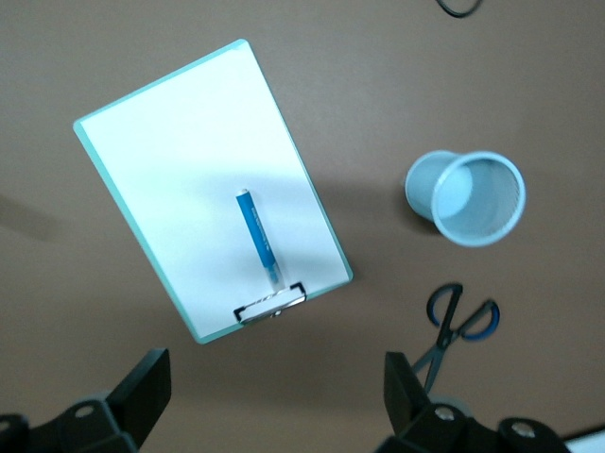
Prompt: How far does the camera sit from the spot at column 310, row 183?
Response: Along the camera's viewing axis, the spot at column 310, row 183 is 436 millimeters out.

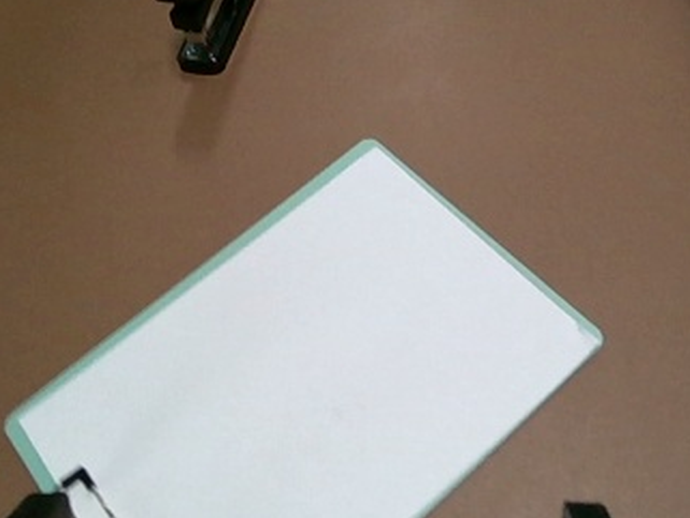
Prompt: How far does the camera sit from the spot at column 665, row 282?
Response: Along the camera's viewing axis, the spot at column 665, row 282 is 507 millimeters out.

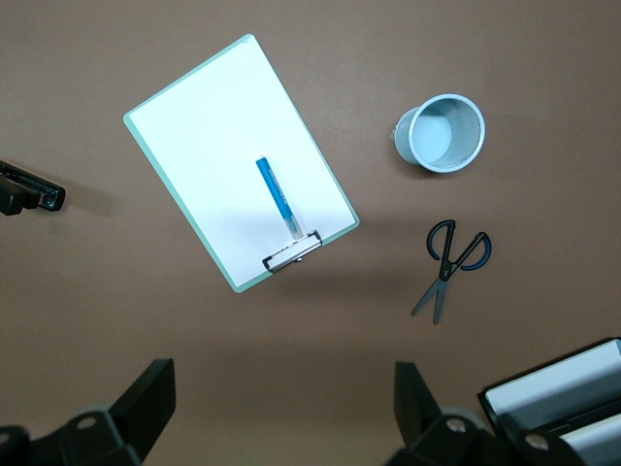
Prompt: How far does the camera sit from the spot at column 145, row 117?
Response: Along the camera's viewing axis, the spot at column 145, row 117 is 539 millimeters out.

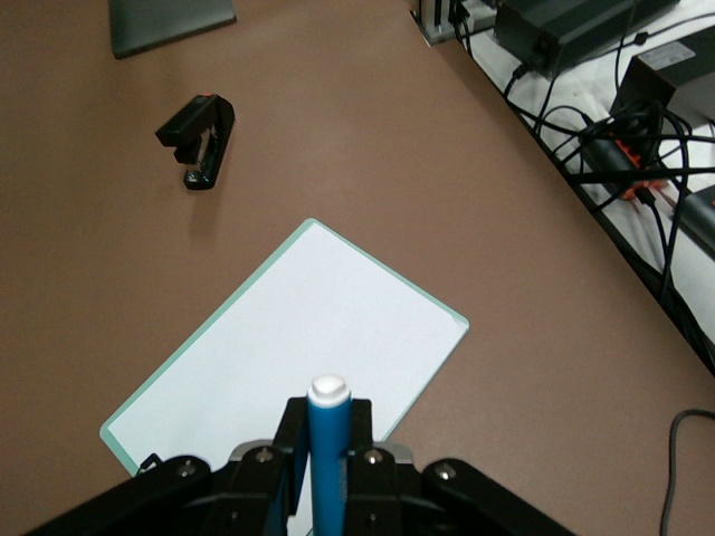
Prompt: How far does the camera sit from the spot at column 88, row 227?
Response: Along the camera's viewing axis, the spot at column 88, row 227 is 545 millimeters out.

